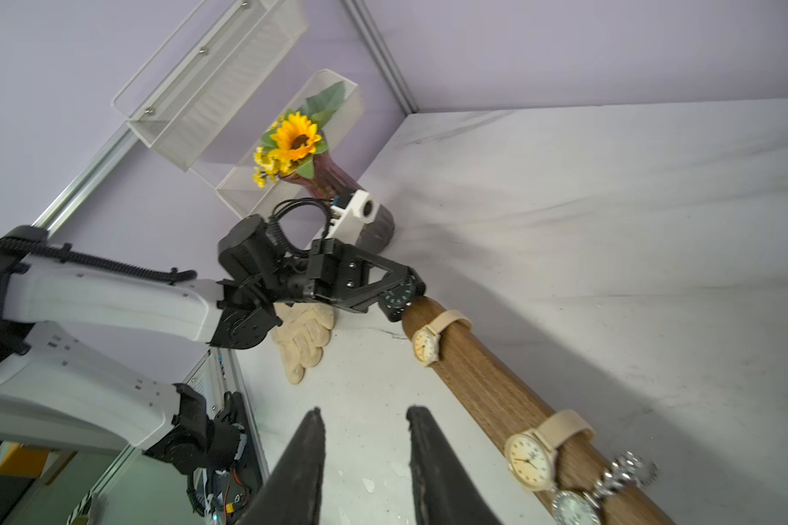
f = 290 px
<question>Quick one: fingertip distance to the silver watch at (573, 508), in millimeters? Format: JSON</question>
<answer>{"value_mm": 182}</answer>
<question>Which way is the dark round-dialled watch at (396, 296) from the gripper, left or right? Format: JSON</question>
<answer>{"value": "right"}</answer>
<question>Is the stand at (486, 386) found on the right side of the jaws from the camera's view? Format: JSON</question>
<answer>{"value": true}</answer>
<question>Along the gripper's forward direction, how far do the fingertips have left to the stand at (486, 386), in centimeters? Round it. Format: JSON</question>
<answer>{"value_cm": 12}</answer>
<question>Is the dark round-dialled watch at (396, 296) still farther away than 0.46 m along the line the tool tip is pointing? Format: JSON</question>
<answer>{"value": false}</answer>
